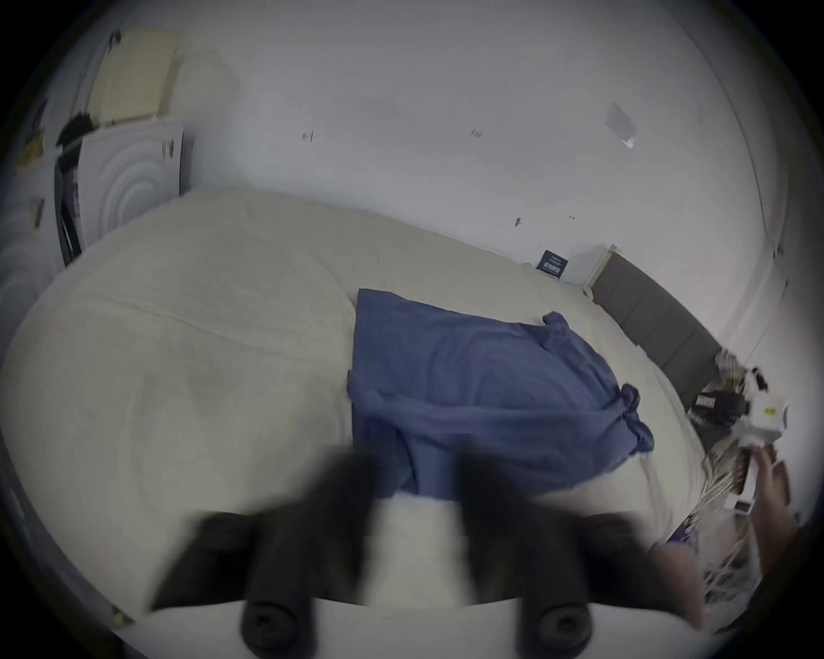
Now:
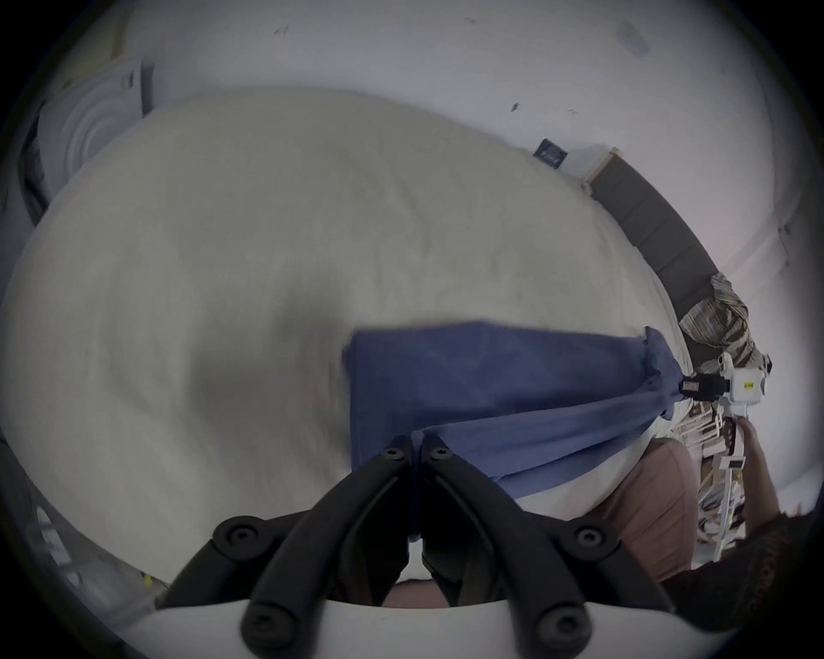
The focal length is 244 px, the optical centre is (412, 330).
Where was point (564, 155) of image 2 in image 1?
[565, 263]
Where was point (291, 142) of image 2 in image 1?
[298, 292]
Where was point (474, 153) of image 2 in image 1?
[474, 289]
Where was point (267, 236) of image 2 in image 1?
[269, 414]
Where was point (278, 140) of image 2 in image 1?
[287, 288]
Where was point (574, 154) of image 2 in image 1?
[574, 260]
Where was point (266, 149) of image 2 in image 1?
[275, 299]
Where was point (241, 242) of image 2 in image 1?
[246, 416]
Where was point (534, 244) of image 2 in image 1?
[526, 398]
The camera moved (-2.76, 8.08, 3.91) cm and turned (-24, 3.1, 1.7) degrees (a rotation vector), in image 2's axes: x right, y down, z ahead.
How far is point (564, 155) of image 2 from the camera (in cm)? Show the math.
In image 1: (565, 263)
Lens distortion: too large to triangulate
Depth by eye ~ 87.9 cm
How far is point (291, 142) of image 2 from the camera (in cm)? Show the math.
In image 1: (298, 292)
Lens distortion: too large to triangulate
Depth by eye ~ 26.0 cm
